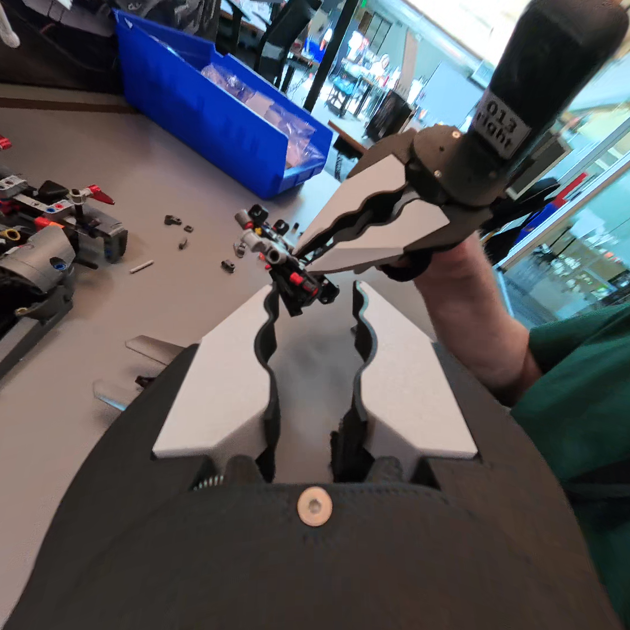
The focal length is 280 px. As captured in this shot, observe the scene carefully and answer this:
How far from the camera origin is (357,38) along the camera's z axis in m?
4.532

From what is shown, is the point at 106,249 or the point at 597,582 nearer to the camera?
the point at 597,582

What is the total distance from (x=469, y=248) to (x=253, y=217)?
0.174 metres

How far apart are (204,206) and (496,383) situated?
441 millimetres

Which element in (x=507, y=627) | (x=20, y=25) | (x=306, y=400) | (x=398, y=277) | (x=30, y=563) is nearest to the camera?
(x=507, y=627)

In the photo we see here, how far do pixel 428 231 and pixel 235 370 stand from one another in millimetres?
152

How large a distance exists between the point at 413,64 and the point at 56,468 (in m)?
2.445

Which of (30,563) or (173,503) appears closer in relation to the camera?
(173,503)

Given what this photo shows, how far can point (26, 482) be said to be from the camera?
143 mm

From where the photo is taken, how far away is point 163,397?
0.243ft

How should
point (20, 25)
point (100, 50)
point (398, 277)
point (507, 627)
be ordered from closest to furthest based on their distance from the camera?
point (507, 627) → point (398, 277) → point (20, 25) → point (100, 50)

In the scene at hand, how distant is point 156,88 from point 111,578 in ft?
1.796

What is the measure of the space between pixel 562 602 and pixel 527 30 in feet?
0.686

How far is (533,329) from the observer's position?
36.5 centimetres

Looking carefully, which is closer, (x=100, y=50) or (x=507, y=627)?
(x=507, y=627)

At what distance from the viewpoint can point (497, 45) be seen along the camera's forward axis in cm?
429.7

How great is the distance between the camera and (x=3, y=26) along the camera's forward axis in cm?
19.9

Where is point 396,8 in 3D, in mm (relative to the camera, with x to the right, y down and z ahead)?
(1315, -4943, 4436)

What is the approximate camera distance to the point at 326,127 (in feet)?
1.723

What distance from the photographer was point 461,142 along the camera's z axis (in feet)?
0.648

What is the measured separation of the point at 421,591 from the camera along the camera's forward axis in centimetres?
4.1

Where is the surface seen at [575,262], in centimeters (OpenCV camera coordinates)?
(332.7, -68.4, 354.4)

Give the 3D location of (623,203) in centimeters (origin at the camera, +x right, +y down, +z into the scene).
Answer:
(346.2, -125.5, 309.6)
